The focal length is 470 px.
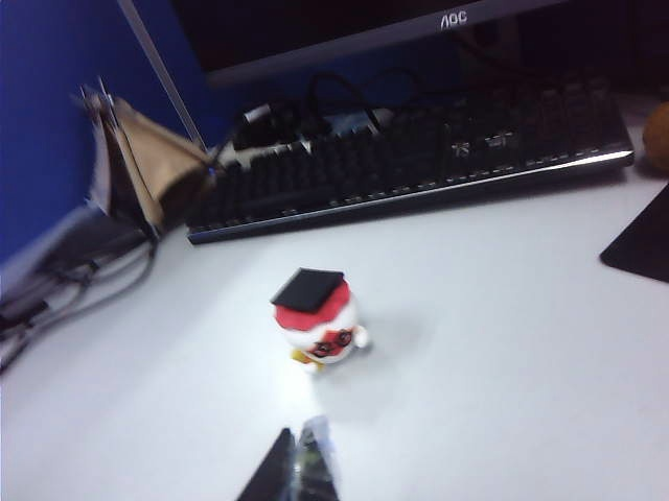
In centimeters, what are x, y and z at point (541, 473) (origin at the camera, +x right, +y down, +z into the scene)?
(9.2, 10.3, 21.9)

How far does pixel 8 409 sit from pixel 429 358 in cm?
35.2

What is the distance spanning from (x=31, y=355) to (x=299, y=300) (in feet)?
1.067

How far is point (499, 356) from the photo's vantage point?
0.918 ft

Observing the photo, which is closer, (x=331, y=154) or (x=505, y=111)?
(x=505, y=111)

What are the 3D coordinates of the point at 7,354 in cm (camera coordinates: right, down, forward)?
(-33.0, 10.5, 47.3)

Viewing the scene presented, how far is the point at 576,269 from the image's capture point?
1.040 ft

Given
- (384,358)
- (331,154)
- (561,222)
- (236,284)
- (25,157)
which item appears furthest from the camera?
(25,157)

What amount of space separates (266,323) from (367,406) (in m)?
0.128

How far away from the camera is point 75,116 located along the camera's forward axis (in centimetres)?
65.6

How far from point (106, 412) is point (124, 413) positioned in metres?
0.019

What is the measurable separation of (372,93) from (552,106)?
26.3 cm

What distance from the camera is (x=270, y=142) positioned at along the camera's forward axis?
0.654m

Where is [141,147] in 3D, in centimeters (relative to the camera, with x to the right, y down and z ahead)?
(-22.4, -11.5, 53.9)

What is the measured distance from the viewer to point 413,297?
13.63 inches

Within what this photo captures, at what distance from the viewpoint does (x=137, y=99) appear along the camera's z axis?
2.393 ft

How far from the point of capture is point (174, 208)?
0.600 metres

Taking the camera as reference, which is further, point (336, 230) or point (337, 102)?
point (337, 102)

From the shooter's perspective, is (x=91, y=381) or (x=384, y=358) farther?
(x=91, y=381)

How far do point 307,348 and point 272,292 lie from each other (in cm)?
12.6

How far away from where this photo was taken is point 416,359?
0.298m

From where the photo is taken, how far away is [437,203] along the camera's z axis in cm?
44.0

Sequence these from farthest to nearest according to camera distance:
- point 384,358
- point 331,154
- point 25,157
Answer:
point 25,157 → point 331,154 → point 384,358
